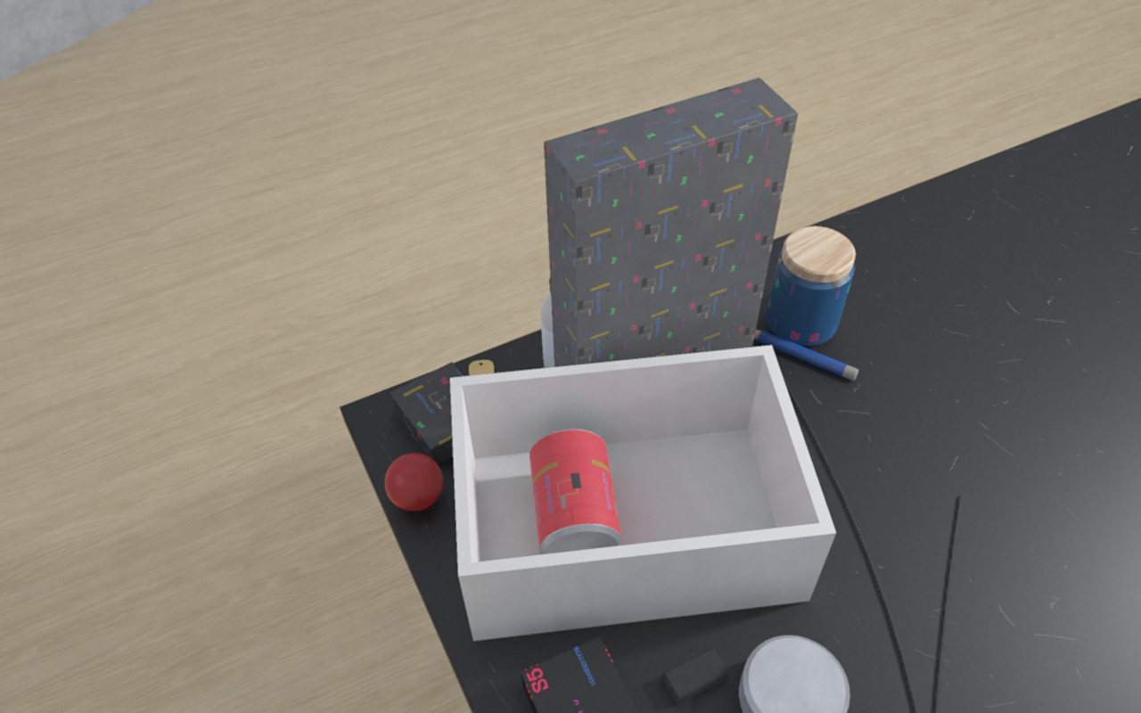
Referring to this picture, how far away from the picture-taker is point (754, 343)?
1.030 metres

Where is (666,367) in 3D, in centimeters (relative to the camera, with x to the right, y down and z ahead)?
(8.8, 1.0, 85.9)

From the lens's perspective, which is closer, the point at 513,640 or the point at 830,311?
the point at 513,640

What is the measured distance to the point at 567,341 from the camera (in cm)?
87.7

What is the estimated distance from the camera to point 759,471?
91.8cm

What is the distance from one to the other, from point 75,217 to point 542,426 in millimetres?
1918

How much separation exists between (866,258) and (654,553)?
21.73 inches

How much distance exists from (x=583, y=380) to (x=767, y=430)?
181mm

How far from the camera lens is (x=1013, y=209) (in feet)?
3.828

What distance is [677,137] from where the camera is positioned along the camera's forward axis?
2.430 feet

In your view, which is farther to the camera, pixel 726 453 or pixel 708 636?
pixel 726 453

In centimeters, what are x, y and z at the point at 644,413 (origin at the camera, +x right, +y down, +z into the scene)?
(7.2, 5.6, 91.0)

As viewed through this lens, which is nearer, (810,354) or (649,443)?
(649,443)

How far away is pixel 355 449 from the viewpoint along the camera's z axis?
1.857 meters

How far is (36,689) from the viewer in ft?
5.091

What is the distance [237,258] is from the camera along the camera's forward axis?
2.226 metres

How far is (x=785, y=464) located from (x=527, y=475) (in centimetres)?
25.3

